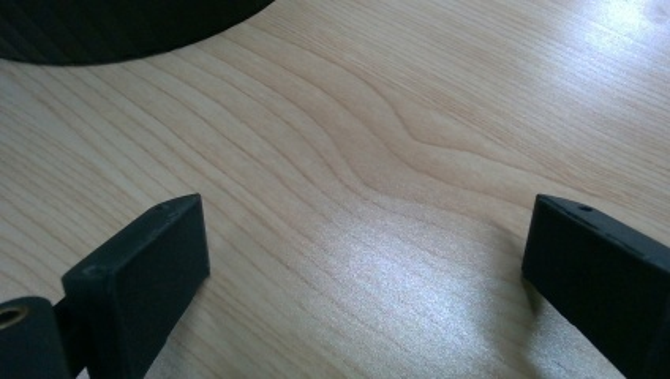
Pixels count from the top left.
Query: How far from the camera would you say the point at 506,176 is? No need to be exact.
Result: 11 centimetres.
Query: Please report the distance between the lens and the point at 318,93. No need to be exact.
Result: 13 centimetres.
Query: Is the point at 375,125 or the point at 139,253 the nearer one?
Result: Closer: the point at 139,253
Query: How far are the point at 191,32 and the point at 337,106 from each other? No need to be exact.
Result: Estimated: 7 centimetres.
Query: How far is the point at 465,41 to the point at 318,93? No need to be exact.
Result: It's about 7 centimetres.
Query: Is the point at 465,41 more than 30 centimetres from where the picture was taken?
Result: No.
Query: Not the pixel distance, the real one: how far is the point at 139,253 from the point at 506,176? No need to be exact.
Result: ~11 centimetres
Query: Can you tell how far the point at 337,106 is from the camera? No need to be exact.
Result: The depth is 13 centimetres.
